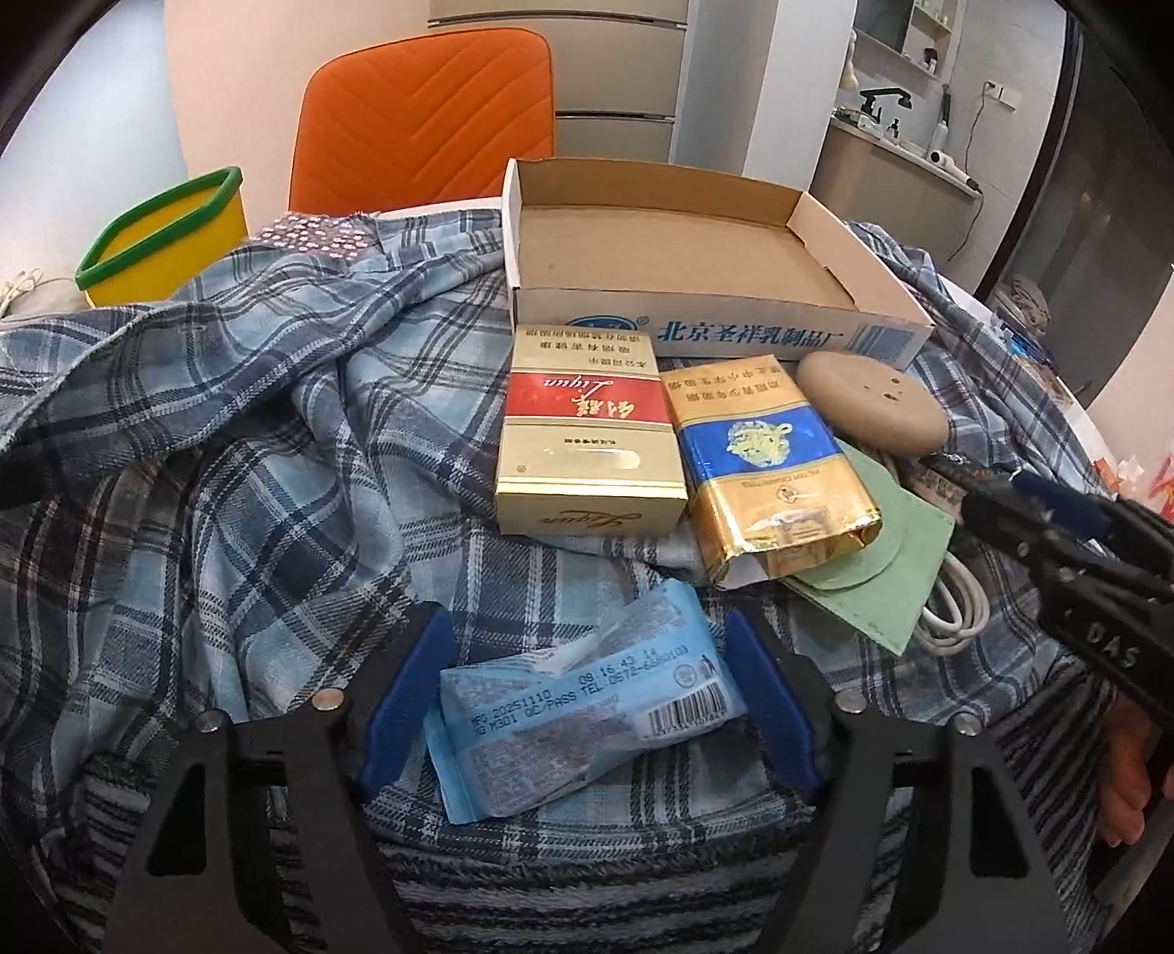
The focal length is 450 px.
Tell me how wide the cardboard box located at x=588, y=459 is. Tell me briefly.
Around 5.4cm, I'd say.

